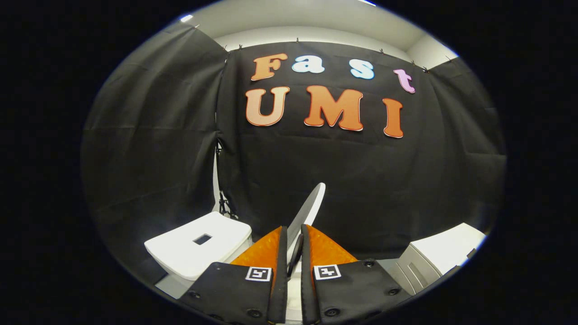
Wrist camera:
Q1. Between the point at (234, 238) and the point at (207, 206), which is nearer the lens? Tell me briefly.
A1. The point at (234, 238) is closest.

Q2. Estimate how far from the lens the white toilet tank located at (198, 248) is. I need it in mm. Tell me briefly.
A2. Estimated at 304 millimeters.

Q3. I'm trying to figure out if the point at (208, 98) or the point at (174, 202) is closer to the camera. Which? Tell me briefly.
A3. It's the point at (174, 202).

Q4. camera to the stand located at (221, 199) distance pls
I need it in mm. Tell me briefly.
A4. 1232 millimeters.

